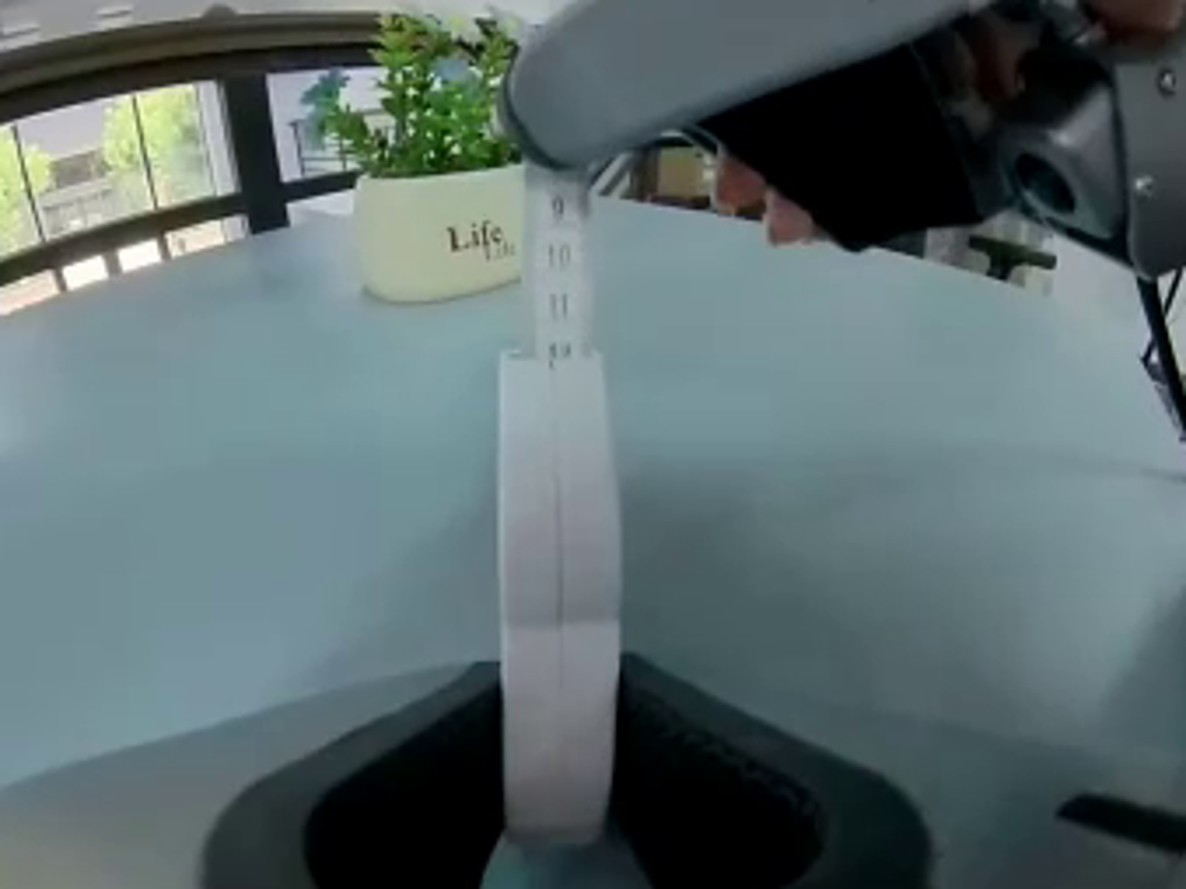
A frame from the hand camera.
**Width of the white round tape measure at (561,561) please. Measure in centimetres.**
1.8 cm

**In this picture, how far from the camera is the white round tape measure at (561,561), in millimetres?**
75 mm

